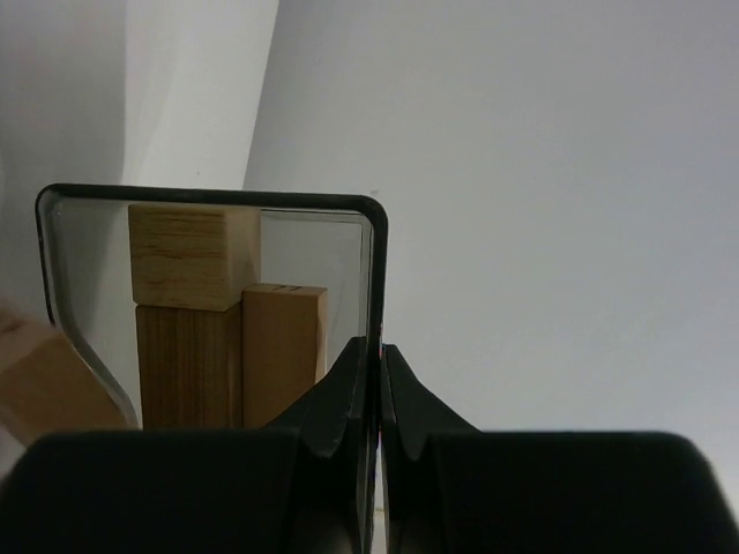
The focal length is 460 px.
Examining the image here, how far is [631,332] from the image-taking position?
55.3 cm

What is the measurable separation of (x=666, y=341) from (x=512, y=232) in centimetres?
23.4

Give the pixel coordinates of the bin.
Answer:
(232, 199)

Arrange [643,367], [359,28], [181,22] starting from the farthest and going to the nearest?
[643,367] → [359,28] → [181,22]

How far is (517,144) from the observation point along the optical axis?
481mm

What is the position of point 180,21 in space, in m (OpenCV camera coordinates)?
(-0.075, -0.100, 0.172)

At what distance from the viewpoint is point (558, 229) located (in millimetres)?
527

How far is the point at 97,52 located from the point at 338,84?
35.1 centimetres

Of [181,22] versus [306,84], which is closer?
[181,22]

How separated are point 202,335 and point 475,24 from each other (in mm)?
407

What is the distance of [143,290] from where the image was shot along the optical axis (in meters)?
0.124

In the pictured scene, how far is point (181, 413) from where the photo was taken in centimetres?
13.1

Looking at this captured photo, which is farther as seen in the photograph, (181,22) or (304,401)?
(181,22)

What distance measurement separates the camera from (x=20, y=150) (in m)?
0.101

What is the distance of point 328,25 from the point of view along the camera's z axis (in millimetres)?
412

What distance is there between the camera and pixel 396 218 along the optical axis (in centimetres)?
52.8

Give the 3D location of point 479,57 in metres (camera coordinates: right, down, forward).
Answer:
(0.097, -0.215, 0.430)

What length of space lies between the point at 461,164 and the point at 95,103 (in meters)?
0.412
